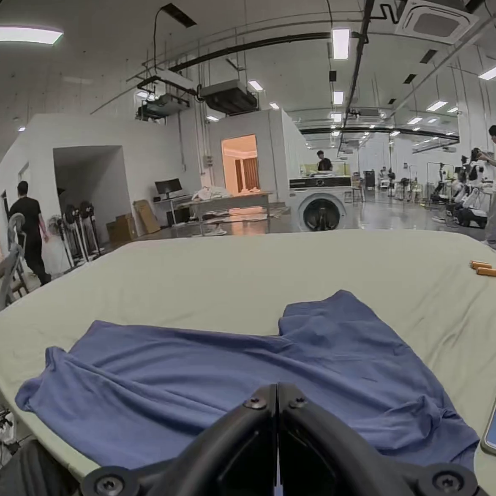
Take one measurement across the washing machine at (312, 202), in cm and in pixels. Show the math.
True size: about 58.9 cm
Edge pixels: (289, 204), (351, 201)
Apparent size = sqrt((351 - 289)^2 + (204 - 201)^2) = 62 px
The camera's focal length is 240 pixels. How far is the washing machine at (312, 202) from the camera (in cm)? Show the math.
Distance = focal length * true size / apparent size = 240 * 58.9 / 62 = 228.0 cm
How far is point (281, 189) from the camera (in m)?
6.836
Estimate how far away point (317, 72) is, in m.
6.716
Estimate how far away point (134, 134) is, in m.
4.608
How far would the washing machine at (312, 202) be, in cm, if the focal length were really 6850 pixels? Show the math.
Distance = focal length * true size / apparent size = 6850 * 58.9 / 62 = 6507.5 cm
